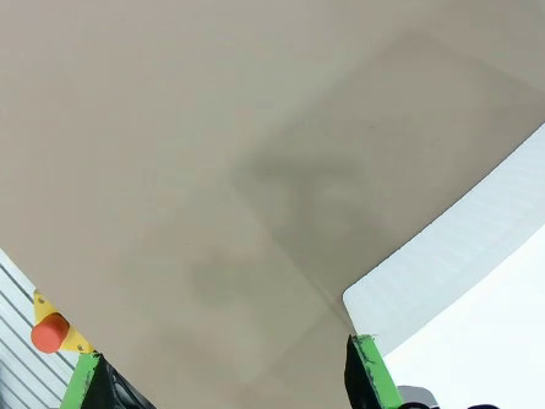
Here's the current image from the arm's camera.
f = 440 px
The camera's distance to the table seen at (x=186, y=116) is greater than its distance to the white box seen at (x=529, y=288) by 9 cm.
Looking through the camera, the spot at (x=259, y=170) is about 38 cm away.
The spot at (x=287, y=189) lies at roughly 39 cm from the camera.
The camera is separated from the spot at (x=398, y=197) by 39 cm.
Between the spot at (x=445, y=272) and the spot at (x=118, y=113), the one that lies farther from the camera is the spot at (x=118, y=113).
